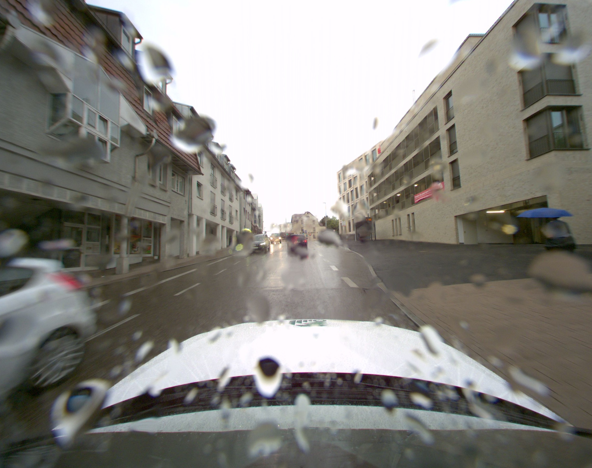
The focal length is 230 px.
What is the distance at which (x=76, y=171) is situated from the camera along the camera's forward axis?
8581mm

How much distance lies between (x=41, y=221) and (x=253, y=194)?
132 ft

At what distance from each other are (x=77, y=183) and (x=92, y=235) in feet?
15.4

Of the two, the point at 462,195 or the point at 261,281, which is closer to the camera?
the point at 261,281

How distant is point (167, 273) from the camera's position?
10331 millimetres

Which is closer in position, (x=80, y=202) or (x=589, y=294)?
(x=589, y=294)

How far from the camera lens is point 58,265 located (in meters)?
2.61

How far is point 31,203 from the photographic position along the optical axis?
9.04 meters

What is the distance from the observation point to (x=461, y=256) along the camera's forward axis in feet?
34.6

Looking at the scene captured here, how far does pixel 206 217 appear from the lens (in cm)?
2076

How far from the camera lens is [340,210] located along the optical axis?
6877cm

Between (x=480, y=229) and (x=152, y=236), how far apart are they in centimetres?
2510

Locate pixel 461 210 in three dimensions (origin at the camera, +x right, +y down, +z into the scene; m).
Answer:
(13.12, -1.80, 17.80)

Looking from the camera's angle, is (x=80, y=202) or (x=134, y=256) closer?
(x=80, y=202)

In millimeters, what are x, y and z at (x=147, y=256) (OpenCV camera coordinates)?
(-9819, 1475, 15686)

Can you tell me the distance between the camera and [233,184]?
30017 millimetres

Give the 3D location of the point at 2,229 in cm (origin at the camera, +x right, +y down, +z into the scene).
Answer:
(-1163, -18, 963)

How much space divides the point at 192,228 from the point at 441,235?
2121 centimetres

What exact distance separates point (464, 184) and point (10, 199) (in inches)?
976

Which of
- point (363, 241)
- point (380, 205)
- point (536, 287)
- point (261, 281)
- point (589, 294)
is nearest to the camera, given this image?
point (589, 294)

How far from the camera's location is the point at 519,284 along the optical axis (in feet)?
17.5

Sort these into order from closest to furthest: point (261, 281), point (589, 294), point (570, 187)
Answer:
point (589, 294) < point (261, 281) < point (570, 187)

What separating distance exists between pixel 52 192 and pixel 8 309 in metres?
8.29
